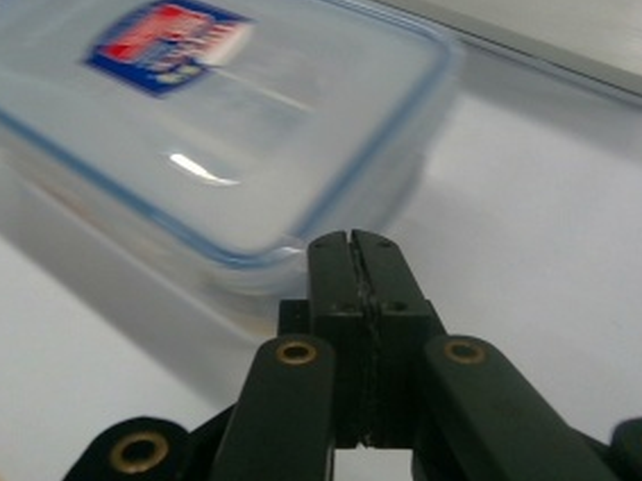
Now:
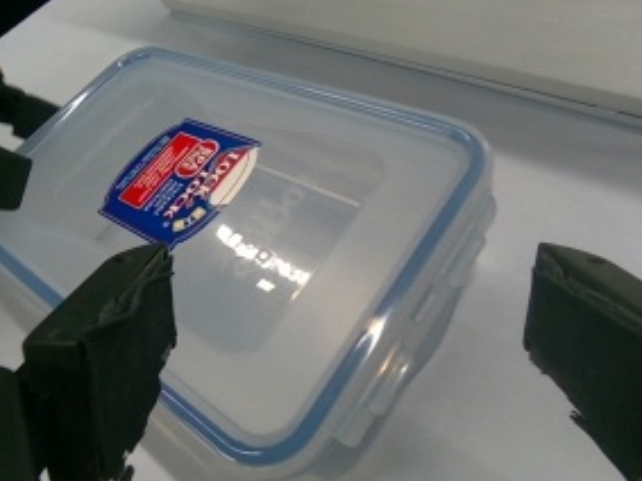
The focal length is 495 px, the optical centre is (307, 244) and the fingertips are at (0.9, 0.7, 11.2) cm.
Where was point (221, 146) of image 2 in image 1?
[215, 18]
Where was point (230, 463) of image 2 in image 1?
[217, 267]
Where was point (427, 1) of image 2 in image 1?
out of view
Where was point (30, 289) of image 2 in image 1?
[0, 124]
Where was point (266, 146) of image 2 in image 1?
[260, 25]
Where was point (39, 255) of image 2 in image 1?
[8, 97]
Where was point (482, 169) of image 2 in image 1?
[450, 61]
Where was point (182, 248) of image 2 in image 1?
[169, 97]
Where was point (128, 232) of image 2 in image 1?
[109, 82]
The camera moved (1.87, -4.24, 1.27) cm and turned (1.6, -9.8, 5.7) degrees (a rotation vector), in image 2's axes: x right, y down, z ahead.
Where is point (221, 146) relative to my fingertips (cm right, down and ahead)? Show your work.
Match in image 1: (215, 18)
Lens distortion: small
Corrected for the turn = (215, 18) rotated by (-1.6, 9.8, -5.7) degrees = (281, 45)
Shift in y = 45 - 146 = -101 px
Pixels from centre = 45 - 244 = -199 px
Depth = (focal length * move down - pixels from centre * move ahead) / shift = (495 * (-4.24) - (-199) * 1.27) / (-101) = (-2098.8 - (-252.73)) / (-101) = -1846.07 / (-101) = 18.3 cm
Right of the camera = (x - centre x) * depth / focal length = (221 - 307) * 18.3 / 495 = -3.2 cm
Down from the camera = (y - centre y) * depth / focal length = (146 - 244) * 18.3 / 495 = -3.6 cm
Offset = (right, down, depth) - fingertips = (-3.2, -3.6, 18.3) - (0.9, 0.7, 11.2) = (-4.1, -4.3, 7.1) cm
Between the fingers? no
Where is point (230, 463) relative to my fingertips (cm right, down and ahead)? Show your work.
Match in image 1: (217, 267)
Lens distortion: small
Corrected for the turn = (217, 267) rotated by (-1.6, 9.8, -5.7) degrees = (306, 285)
Shift in y = 285 - 463 = -178 px
Pixels from centre = 285 - 244 = 41 px
Depth = (focal length * move down - pixels from centre * move ahead) / shift = (495 * (-4.24) - 41 * 1.27) / (-178) = (-2098.8 - 52.07) / (-178) = -2150.87 / (-178) = 12.1 cm
Right of the camera = (x - centre x) * depth / focal length = (230 - 307) * 12.1 / 495 = -1.9 cm
Down from the camera = (y - centre y) * depth / focal length = (463 - 244) * 12.1 / 495 = 5.4 cm
Offset = (right, down, depth) - fingertips = (-1.9, 5.4, 12.1) - (0.9, 0.7, 11.2) = (-2.8, 4.7, 0.9) cm
Between the fingers? no
